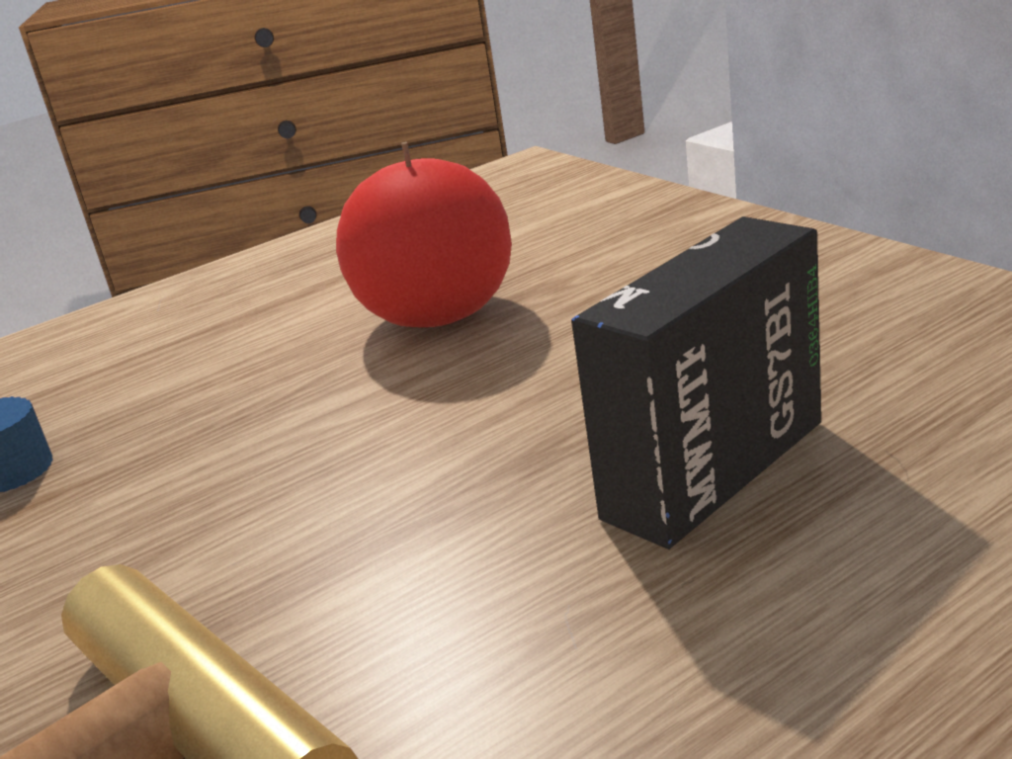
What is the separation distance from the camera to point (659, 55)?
377.7 cm

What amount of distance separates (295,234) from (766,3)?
36.0 cm

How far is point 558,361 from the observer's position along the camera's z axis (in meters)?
0.455

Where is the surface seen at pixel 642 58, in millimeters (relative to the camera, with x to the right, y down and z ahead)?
(459, -1075, 3776)

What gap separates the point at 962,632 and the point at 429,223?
258 millimetres

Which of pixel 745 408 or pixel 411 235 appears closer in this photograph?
pixel 745 408

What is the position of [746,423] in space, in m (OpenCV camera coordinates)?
(0.075, 0.014, 0.350)

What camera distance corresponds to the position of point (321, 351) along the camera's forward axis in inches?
19.57

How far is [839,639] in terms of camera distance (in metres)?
0.294

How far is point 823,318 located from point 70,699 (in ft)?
1.006

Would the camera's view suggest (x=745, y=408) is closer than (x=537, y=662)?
No

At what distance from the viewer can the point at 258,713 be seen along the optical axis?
0.264 metres

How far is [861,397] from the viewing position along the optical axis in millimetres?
396

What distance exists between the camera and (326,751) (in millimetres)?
255

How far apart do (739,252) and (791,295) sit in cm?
2.2

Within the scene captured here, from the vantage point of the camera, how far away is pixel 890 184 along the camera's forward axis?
73.0cm

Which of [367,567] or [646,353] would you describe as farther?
[367,567]
